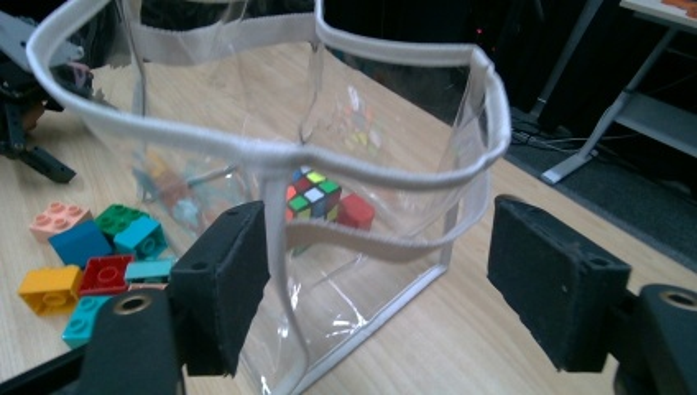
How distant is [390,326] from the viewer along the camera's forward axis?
297mm

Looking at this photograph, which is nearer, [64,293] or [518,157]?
[64,293]

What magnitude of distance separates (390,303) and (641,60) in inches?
77.12

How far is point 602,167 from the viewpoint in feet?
5.902

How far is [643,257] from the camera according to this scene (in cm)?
40.3

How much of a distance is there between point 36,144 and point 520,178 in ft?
1.939

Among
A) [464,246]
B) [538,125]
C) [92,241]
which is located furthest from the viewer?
[538,125]

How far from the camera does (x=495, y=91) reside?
187 mm

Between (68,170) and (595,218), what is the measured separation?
59.5cm

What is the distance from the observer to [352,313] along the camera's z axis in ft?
0.983

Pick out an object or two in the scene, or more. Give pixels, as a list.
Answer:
- red brick (355, 211)

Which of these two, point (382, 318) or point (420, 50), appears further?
point (382, 318)

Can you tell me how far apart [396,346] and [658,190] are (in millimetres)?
2048

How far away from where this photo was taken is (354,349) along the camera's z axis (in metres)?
0.276

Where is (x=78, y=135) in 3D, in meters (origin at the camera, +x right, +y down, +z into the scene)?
(-0.319, -0.073, 0.420)

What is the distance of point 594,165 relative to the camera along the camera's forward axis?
1797 mm

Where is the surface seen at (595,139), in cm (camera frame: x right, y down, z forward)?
(119.3, -28.2, 171.1)

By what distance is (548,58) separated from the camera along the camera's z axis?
1961mm
